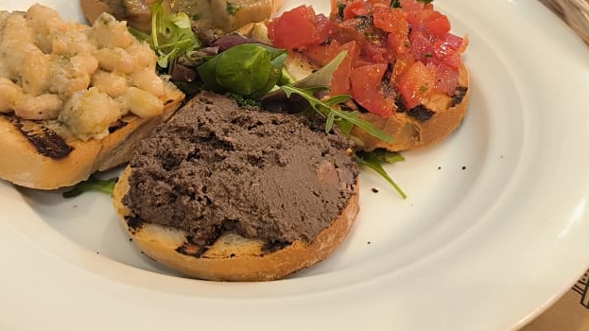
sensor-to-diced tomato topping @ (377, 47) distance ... 0.418 metres
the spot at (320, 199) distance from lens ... 0.352 metres
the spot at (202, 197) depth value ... 0.348 metres
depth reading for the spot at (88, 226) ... 0.378 metres
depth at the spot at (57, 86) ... 0.384 metres
